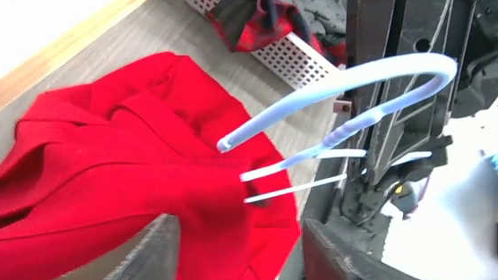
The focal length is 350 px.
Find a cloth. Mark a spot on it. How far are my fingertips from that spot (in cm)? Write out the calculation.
Where the fingertips would meet: pixel (239, 223), depth ≈ 14.9 cm
Cloth: pixel (114, 153), depth ≈ 35.1 cm
Forward = object depth − fingertip depth = 35.1 − 14.9 = 20.2 cm
Right of the fingertips ≈ -12.9 cm
Down from the fingertips ≈ -4.5 cm
Total distance = √(forward² + right² + down²) = √(20.2² + (-12.9)² + (-4.5)²) = 24.4 cm
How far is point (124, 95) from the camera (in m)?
0.420
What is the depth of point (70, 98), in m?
0.393
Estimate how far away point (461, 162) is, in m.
0.705
